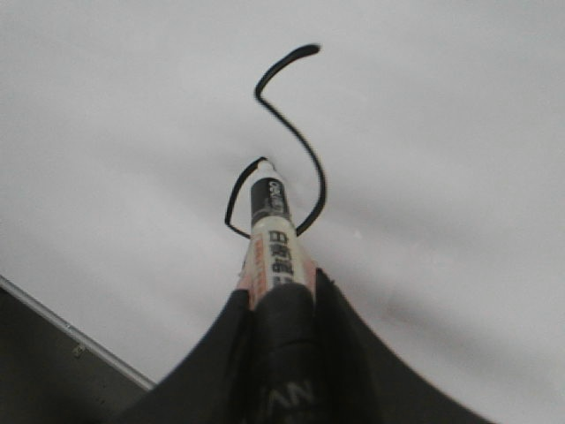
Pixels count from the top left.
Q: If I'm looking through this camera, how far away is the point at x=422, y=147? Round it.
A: roughly 0.16 m
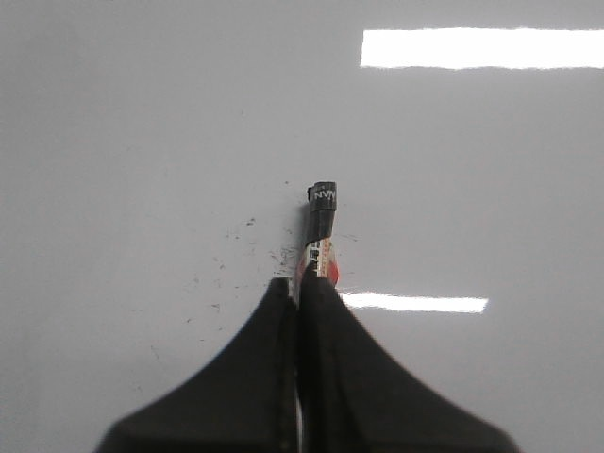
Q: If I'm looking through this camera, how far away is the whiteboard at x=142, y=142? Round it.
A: roughly 0.36 m
